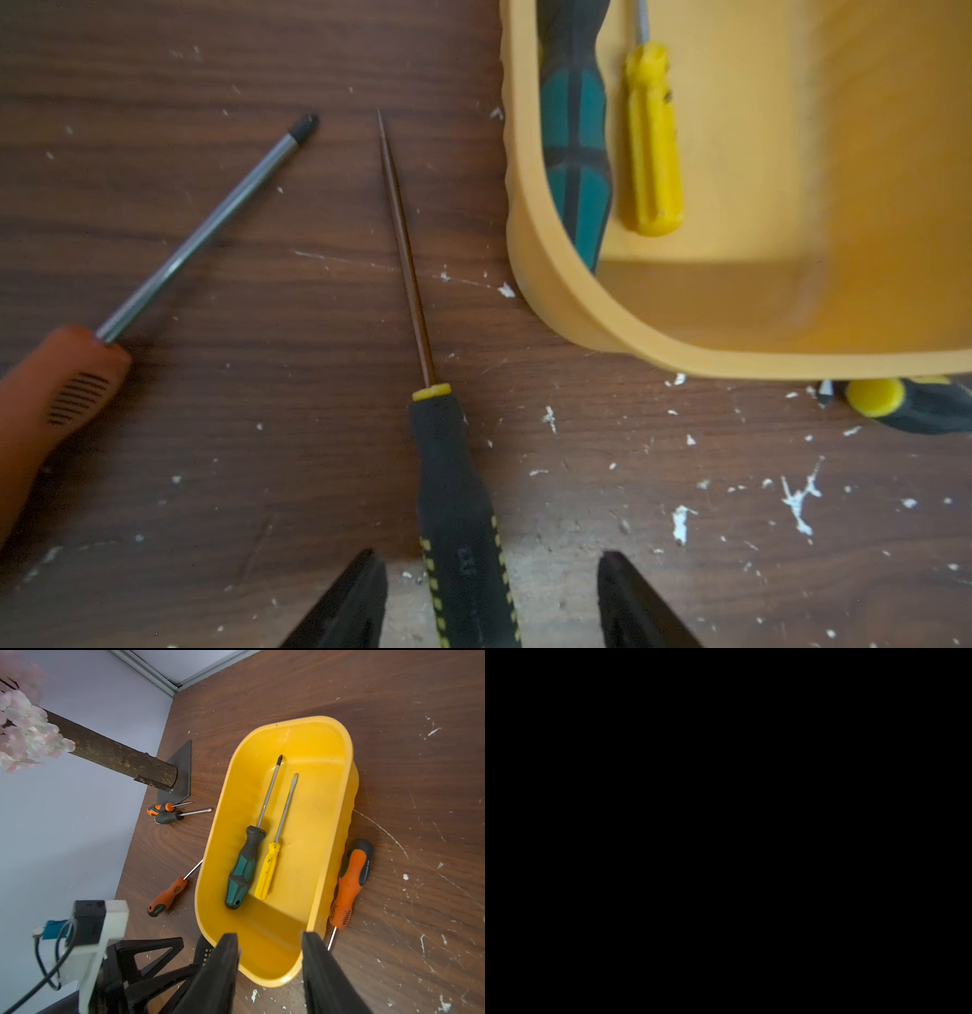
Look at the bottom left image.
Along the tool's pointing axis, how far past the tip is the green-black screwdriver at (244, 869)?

16.8 centimeters more.

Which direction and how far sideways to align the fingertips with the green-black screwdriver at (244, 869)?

My estimate is 2.2 centimeters left.

